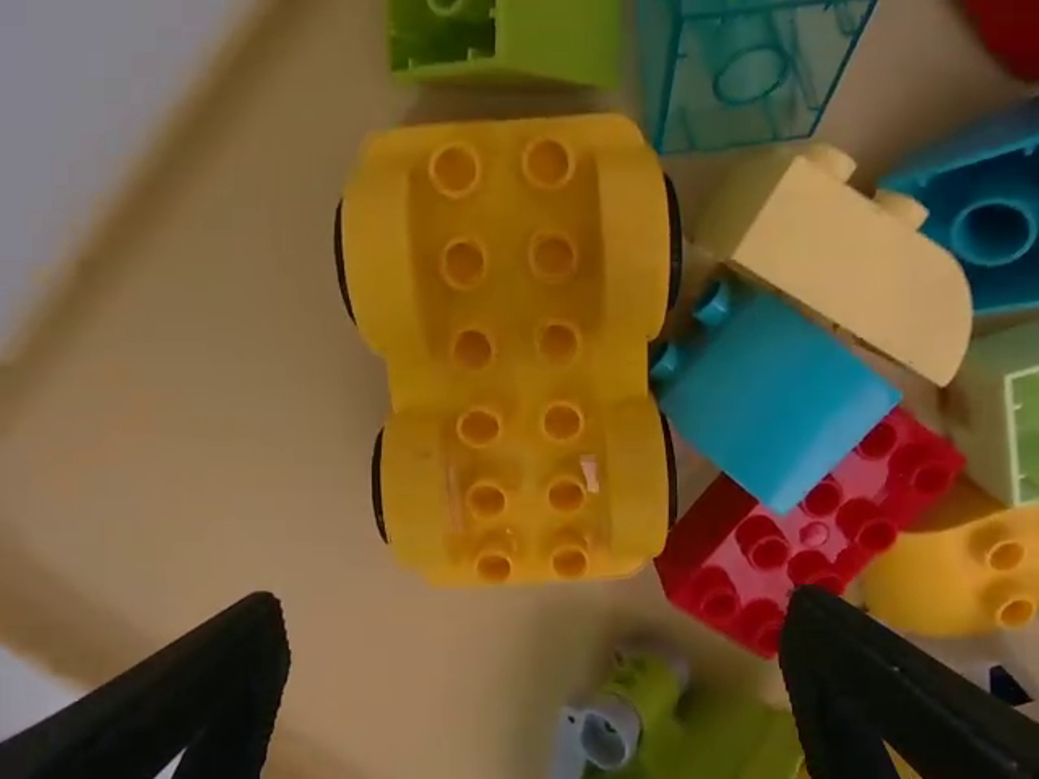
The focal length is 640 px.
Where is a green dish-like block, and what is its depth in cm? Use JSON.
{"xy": [492, 41], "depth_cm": 10.7}
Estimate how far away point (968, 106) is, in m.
0.130
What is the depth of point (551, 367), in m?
0.119
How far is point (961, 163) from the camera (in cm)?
11.6
